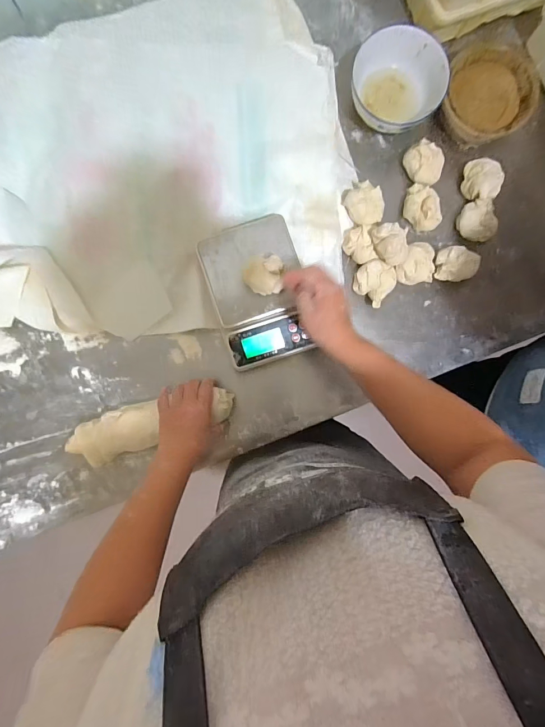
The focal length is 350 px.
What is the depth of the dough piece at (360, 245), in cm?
56.8
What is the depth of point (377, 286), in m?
0.550
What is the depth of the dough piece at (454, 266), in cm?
56.6
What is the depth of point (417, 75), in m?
0.521
